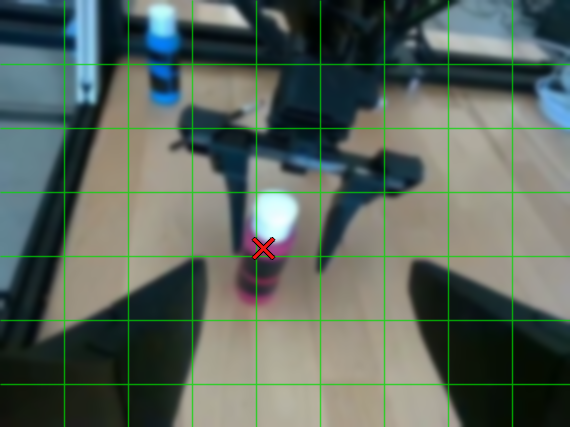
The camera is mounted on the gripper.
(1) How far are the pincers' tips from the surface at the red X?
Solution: 0.14 m
